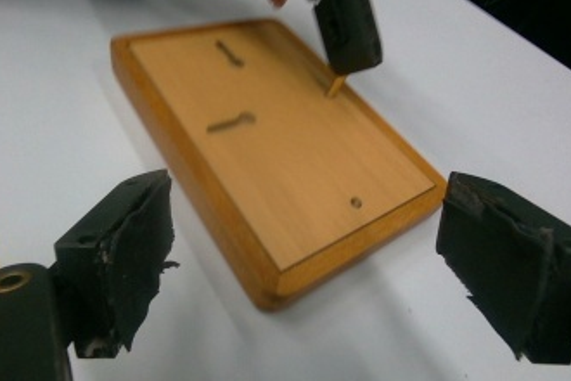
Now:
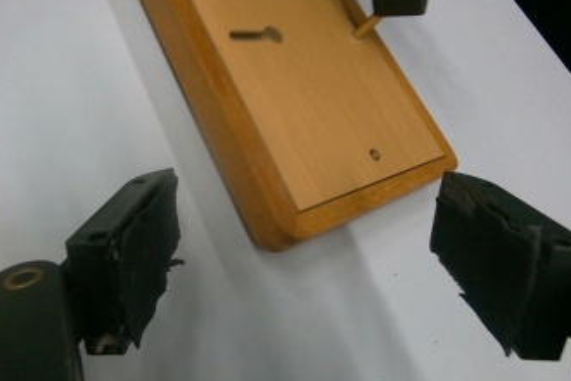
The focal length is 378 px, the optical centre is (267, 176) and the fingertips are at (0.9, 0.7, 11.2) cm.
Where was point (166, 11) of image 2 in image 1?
[154, 124]
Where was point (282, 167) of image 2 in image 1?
[262, 234]
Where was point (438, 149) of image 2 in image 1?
[427, 182]
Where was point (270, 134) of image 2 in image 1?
[250, 206]
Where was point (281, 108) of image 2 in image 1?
[258, 181]
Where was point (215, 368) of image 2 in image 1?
out of view
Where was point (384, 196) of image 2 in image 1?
[369, 240]
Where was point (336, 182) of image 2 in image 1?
[316, 236]
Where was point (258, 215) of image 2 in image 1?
[248, 281]
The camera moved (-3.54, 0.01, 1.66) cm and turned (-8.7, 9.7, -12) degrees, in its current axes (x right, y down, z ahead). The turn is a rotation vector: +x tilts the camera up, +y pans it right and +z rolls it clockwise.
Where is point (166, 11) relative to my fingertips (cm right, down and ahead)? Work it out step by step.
Match in image 1: (154, 124)
Lens distortion: small
Without the rotation = (154, 124) rotated by (8.7, -9.7, 12) degrees = (96, 26)
Disparity in x = 96 - 166 = -70 px
Pixels from centre = 96 - 267 = -171 px
Depth = (focal length × move right - pixels from centre × move ahead) / disparity = (378 × (-3.54) - (-171) × 1.66) / (-70) = (-1338.12 - (-283.86)) / (-70) = -1054.26 / (-70) = 15.1 cm
Right of the camera = (x - centre x) × depth / focal length = (166 - 267) × 15.1 / 378 = -4.0 cm
Down from the camera = (y - centre y) × depth / focal length = (11 - 176) × 15.1 / 378 = -6.6 cm
Offset = (right, down, depth) - fingertips = (-4.0, -6.6, 15.1) - (0.9, 0.7, 11.2) = (-4.9, -7.3, 3.9) cm
Between the fingers? no
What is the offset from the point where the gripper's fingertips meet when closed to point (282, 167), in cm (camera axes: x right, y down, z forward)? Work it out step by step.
Match in image 1: (262, 234)
Lens distortion: small
Without the rotation = (262, 234) rotated by (8.7, -9.7, 12) degrees = (192, 168)
Disparity in x = 192 - 282 = -90 px
Pixels from centre = 192 - 267 = -75 px
Depth = (focal length × move right - pixels from centre × move ahead) / disparity = (378 × (-3.54) - (-75) × 1.66) / (-90) = (-1338.12 - (-124.5)) / (-90) = -1213.62 / (-90) = 13.5 cm
Right of the camera = (x - centre x) × depth / focal length = (282 - 267) × 13.5 / 378 = 0.5 cm
Down from the camera = (y - centre y) × depth / focal length = (167 - 176) × 13.5 / 378 = -0.3 cm
Offset = (right, down, depth) - fingertips = (0.5, -0.3, 13.5) - (0.9, 0.7, 11.2) = (-0.4, -1.0, 2.3) cm
Between the fingers? no
